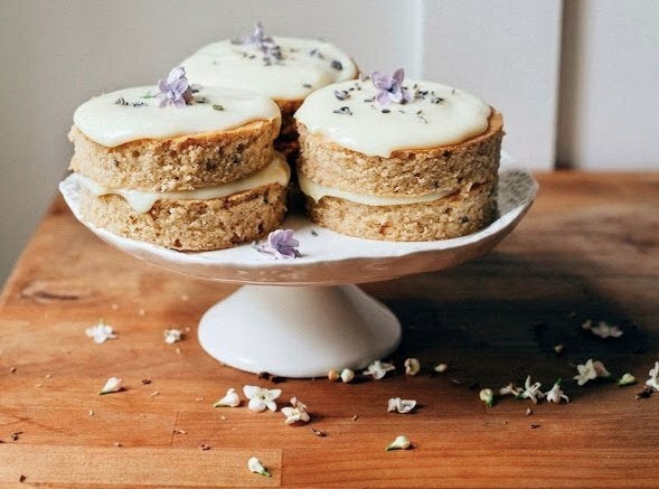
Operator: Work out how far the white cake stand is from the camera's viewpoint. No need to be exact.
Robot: 0.77m
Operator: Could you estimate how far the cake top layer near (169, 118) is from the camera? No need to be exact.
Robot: 0.70m
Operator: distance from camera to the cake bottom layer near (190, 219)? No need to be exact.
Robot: 0.70m
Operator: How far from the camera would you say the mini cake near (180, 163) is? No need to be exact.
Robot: 0.69m
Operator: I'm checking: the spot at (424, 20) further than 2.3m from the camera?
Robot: no
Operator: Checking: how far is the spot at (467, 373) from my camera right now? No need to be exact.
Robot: 0.76m
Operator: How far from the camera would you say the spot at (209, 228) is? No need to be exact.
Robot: 0.71m
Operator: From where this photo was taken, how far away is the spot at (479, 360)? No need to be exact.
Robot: 0.77m
